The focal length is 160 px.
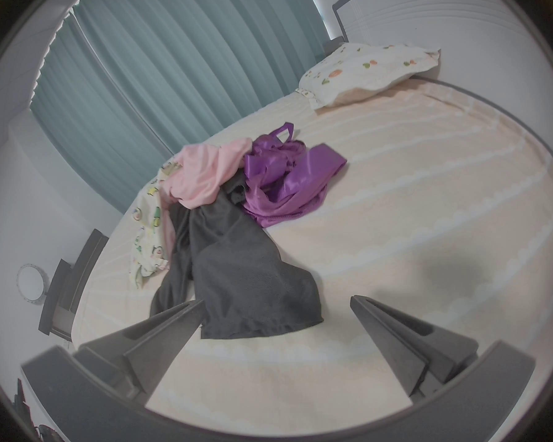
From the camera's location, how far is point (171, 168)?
12.07 inches

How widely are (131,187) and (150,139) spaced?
0.892 metres

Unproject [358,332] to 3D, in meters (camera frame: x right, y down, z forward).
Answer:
(0.069, 0.092, 0.107)

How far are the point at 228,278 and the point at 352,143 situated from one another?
11.60 inches

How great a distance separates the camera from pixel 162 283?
0.225 m

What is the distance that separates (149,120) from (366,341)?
1.914 metres

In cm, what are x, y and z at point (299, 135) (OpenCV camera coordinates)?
(5.7, -21.2, 36.5)

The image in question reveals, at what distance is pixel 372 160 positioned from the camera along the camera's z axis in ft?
0.703

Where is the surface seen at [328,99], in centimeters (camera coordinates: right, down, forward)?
(14.7, -34.1, 37.2)

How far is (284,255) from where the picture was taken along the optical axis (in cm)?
18.7

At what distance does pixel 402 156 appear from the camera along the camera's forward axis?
0.634 ft

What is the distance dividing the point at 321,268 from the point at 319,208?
8.2cm

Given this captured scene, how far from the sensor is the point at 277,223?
0.222 m

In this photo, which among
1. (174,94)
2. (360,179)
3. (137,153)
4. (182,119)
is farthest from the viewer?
(137,153)

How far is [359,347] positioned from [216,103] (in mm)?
1576

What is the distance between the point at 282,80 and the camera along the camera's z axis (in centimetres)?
101.0

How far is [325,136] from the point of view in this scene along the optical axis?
1.018 ft

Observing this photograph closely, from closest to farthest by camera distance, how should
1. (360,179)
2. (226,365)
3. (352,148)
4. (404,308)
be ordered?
(404,308)
(226,365)
(360,179)
(352,148)

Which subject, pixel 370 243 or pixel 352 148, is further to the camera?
pixel 352 148

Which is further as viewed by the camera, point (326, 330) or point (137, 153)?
point (137, 153)

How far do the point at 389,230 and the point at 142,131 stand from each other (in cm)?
197.8

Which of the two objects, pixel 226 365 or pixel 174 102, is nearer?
pixel 226 365

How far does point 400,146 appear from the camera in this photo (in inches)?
8.15
